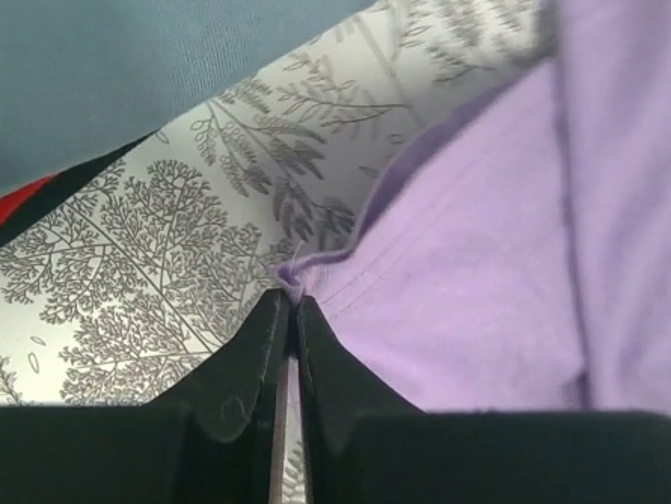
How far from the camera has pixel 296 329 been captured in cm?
11.8

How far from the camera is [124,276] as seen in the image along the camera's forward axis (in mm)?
215

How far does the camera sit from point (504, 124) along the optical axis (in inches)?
9.44

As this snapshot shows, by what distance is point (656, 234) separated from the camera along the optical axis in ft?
0.935

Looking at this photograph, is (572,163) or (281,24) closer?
(281,24)

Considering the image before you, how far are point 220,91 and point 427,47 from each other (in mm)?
118

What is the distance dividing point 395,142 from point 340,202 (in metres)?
0.032

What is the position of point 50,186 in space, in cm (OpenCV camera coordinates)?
(-7.6, -1.8, 15.3)

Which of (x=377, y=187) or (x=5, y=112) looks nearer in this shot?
(x=5, y=112)

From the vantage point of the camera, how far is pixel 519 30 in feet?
0.754

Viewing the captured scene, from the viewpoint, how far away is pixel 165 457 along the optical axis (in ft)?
0.104

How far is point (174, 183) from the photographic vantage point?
0.208 meters

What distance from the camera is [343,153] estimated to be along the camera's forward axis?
225 mm

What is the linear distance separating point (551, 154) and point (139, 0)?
0.198m

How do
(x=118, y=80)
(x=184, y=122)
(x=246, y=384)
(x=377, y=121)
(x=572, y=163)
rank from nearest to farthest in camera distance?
1. (x=246, y=384)
2. (x=118, y=80)
3. (x=184, y=122)
4. (x=377, y=121)
5. (x=572, y=163)

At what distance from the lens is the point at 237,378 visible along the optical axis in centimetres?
9.0

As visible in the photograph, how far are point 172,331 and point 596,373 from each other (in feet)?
0.681

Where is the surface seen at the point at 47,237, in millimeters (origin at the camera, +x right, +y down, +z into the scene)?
(-101, -5, 200)

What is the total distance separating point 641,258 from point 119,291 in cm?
23.6

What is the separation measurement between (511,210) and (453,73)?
0.218 ft

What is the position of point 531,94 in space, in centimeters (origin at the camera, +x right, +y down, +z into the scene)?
(7.8, -6.3, 23.8)

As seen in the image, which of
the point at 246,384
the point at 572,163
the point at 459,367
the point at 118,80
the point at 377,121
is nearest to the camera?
the point at 246,384

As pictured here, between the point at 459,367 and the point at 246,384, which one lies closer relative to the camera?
the point at 246,384
